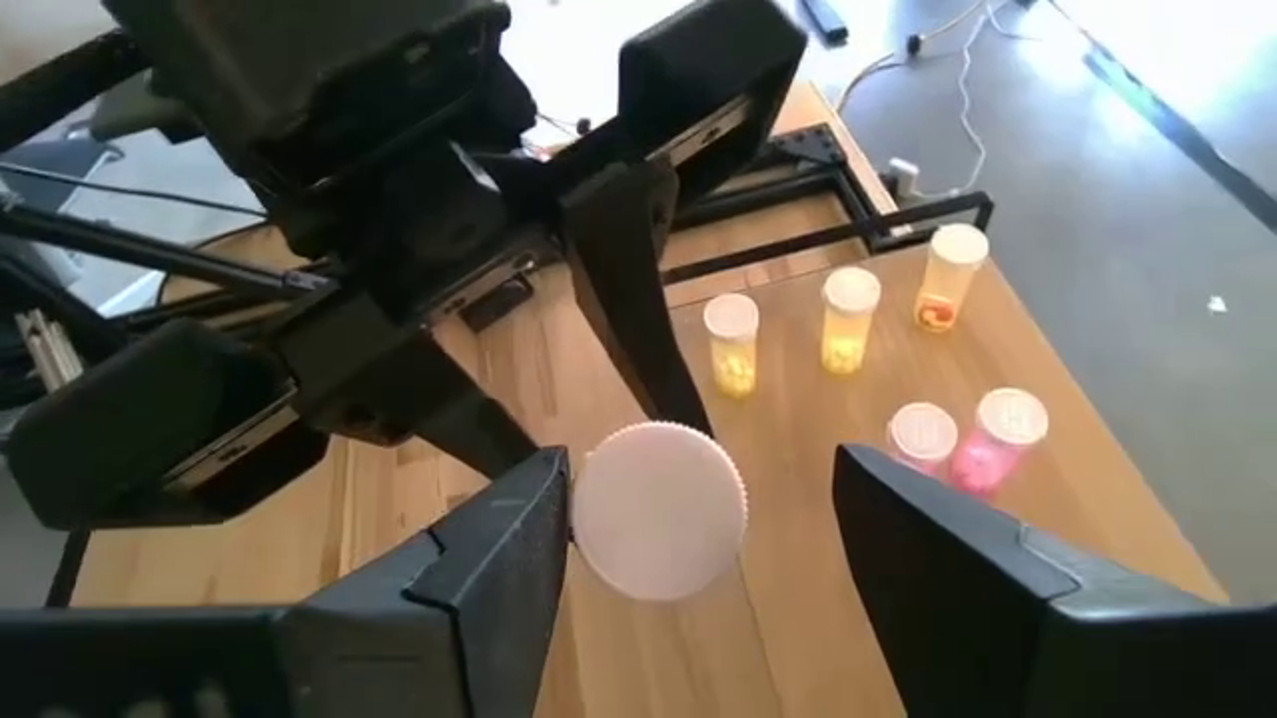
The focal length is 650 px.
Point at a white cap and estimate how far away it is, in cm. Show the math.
Position in the image: (659, 489)
Endpoints: (658, 423), (658, 599)
Size in pixels = 599 - 423 = 176 px
Actual size ≈ 2.7 cm
Distance from the camera = focal length × actual size / size in pixels = 650 × 2.7 / 176 = 10.0 cm
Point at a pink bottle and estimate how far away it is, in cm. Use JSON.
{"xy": [1008, 429], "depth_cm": 26.4}
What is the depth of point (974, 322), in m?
0.363
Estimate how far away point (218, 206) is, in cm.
71.3
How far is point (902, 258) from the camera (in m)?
0.393
